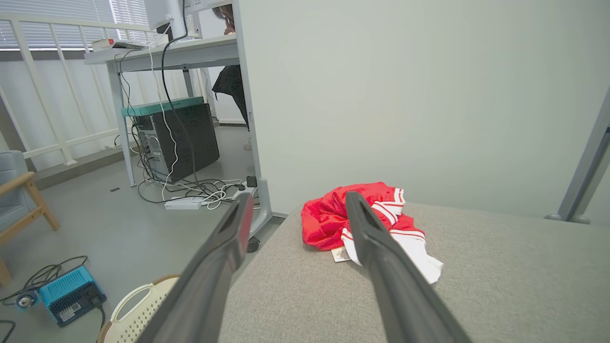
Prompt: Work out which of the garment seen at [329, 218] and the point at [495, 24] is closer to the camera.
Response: the garment seen at [329, 218]

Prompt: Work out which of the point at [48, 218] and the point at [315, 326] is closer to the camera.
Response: the point at [315, 326]

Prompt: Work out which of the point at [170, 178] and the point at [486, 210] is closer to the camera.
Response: the point at [486, 210]

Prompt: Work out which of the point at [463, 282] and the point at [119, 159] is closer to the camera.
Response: the point at [463, 282]

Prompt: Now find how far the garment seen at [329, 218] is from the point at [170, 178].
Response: 152.0 centimetres

